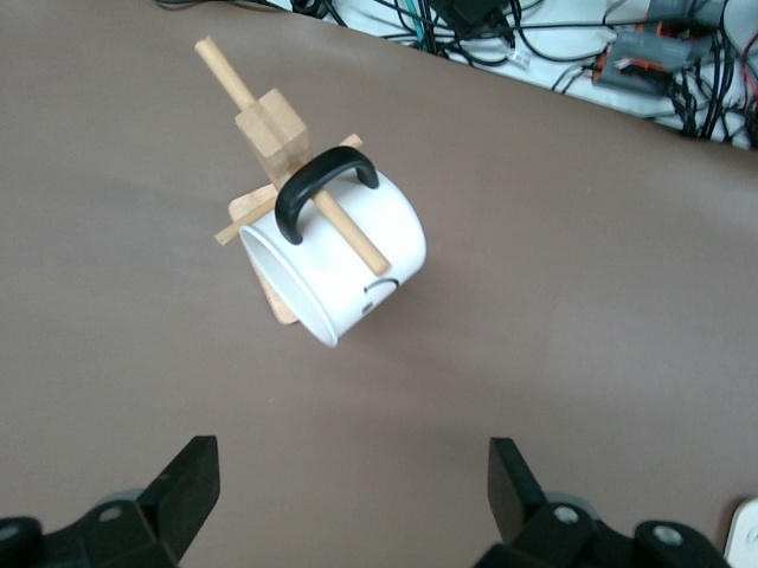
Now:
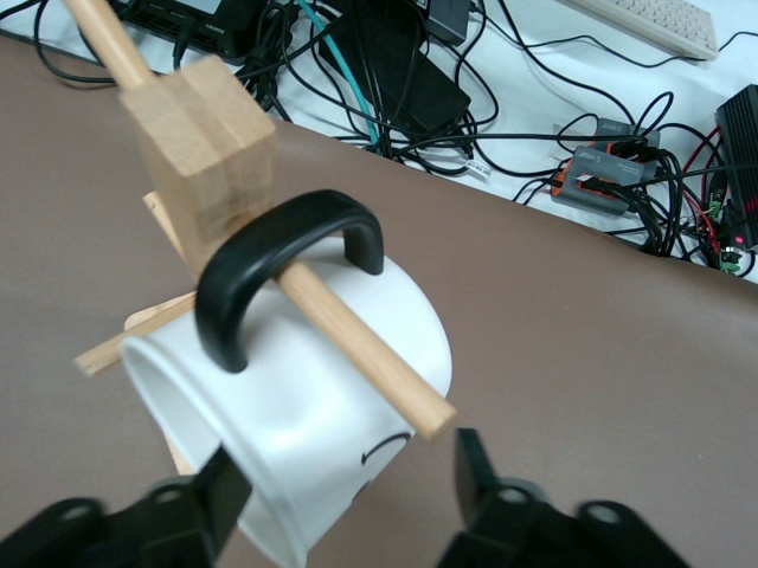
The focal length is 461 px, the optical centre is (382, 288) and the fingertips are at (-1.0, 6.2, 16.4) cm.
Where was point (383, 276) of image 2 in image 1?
[379, 189]
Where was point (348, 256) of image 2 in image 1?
[359, 177]
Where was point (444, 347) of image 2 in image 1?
[417, 232]
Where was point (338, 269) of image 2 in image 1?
[351, 186]
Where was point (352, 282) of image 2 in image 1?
[357, 195]
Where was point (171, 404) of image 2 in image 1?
[266, 258]
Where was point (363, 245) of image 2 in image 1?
[364, 174]
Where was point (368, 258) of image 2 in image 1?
[368, 180]
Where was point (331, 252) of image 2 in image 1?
[349, 175]
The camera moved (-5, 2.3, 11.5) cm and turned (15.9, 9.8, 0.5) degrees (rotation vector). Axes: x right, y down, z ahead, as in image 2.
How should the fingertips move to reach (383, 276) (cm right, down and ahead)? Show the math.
Same point in image 1: (379, 189)
Lens distortion: small
With the camera's turn undone = (379, 189) rotated by (-15.9, -9.8, -0.5) degrees = (299, 319)
Parallax in x = 299 - 383 = -84 px
Pixels from centre = 299 - 382 = -83 px
Depth = (focal length * move right - pixels from centre * move ahead) / parallax = (461 * (-5) - (-83) * 11.5) / (-84) = (-2305 - (-954.5)) / (-84) = -1350.5 / (-84) = 16.1 cm
Right of the camera = (x - centre x) * depth / focal length = (383 - 382) * 16.1 / 461 = 0.0 cm
Down from the camera = (y - centre y) * depth / focal length = (276 - 288) * 16.1 / 461 = -0.4 cm
From the fingertips = (right, down, depth) - fingertips = (0.0, -0.4, 16.1) - (-1.0, 6.2, 16.4) = (1.0, -6.6, -0.3) cm
Would closing now pinch that exact spot? no
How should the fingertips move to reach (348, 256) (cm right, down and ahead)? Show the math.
Same point in image 1: (359, 177)
Lens distortion: small
With the camera's turn undone = (359, 177) rotated by (-15.9, -9.8, -0.5) degrees = (279, 307)
Parallax in x = 279 - 348 = -69 px
Pixels from centre = 279 - 382 = -103 px
Depth = (focal length * move right - pixels from centre * move ahead) / parallax = (461 * (-5) - (-103) * 11.5) / (-69) = (-2305 - (-1184.5)) / (-69) = -1120.5 / (-69) = 16.2 cm
Right of the camera = (x - centre x) * depth / focal length = (348 - 382) * 16.2 / 461 = -1.2 cm
Down from the camera = (y - centre y) * depth / focal length = (256 - 288) * 16.2 / 461 = -1.1 cm
From the fingertips = (right, down, depth) - fingertips = (-1.2, -1.1, 16.2) - (-1.0, 6.2, 16.4) = (-0.2, -7.3, -0.2) cm
Would closing now pinch that exact spot? no
